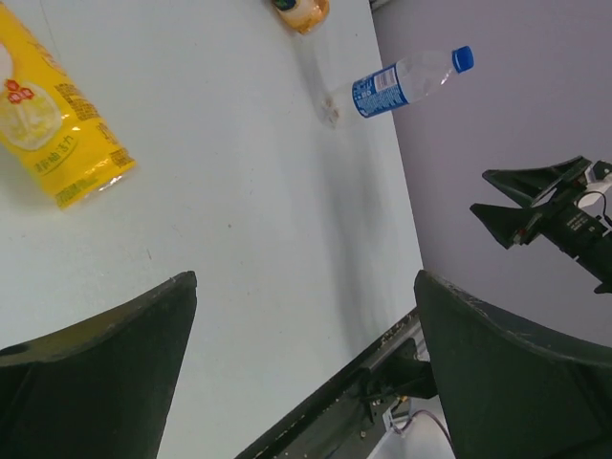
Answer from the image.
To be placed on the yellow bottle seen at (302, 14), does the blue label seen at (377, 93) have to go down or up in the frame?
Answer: up
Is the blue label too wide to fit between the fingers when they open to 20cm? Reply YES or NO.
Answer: NO
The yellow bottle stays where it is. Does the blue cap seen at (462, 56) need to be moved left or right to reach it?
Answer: left
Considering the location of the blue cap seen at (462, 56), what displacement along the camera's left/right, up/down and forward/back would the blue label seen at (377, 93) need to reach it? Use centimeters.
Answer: right by 9.8, up by 2.0, back by 7.5
